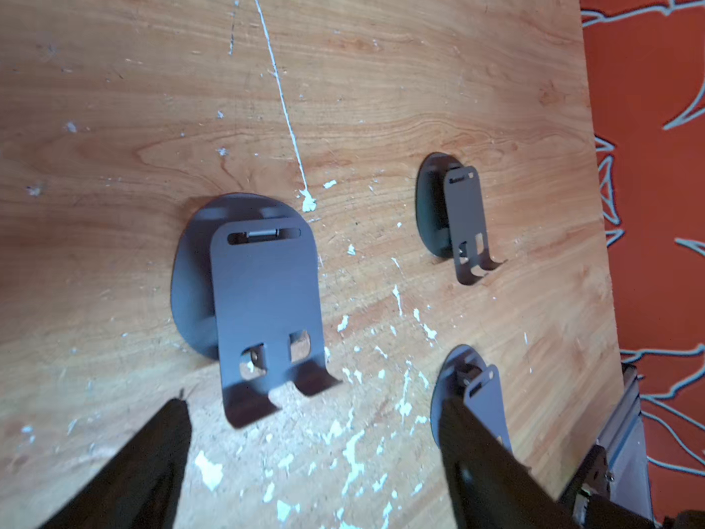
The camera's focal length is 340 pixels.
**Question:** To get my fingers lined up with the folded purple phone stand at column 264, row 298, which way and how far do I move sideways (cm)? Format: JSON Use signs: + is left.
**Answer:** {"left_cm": 2.3}

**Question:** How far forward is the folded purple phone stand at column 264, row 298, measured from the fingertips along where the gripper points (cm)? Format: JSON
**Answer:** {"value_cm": 6.8}

